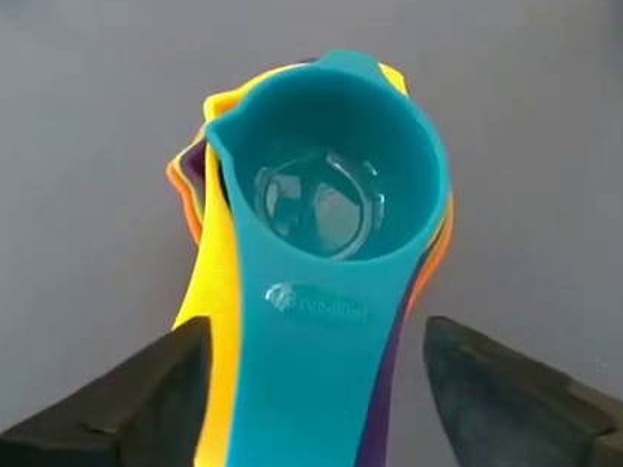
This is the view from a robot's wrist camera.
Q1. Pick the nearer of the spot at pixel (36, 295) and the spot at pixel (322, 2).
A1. The spot at pixel (36, 295), it seems.

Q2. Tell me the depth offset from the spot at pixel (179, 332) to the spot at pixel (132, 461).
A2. Roughly -3.4 centimeters.

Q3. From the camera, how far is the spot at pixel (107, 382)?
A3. It's about 7.1 centimeters away.

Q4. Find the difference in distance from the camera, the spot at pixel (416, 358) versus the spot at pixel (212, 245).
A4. Around 8.1 centimeters deeper.

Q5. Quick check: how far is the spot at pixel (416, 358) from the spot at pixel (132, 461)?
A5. Estimated: 16.2 centimeters.

